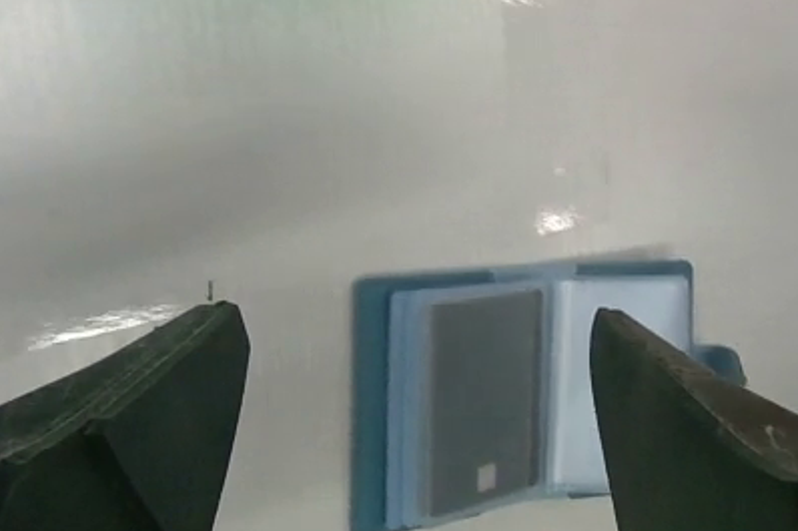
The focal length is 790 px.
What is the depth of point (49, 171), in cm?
23.6
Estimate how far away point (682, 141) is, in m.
0.359
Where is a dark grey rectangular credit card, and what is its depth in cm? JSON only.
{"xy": [484, 399], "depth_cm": 31.4}
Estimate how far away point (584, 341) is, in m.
0.342
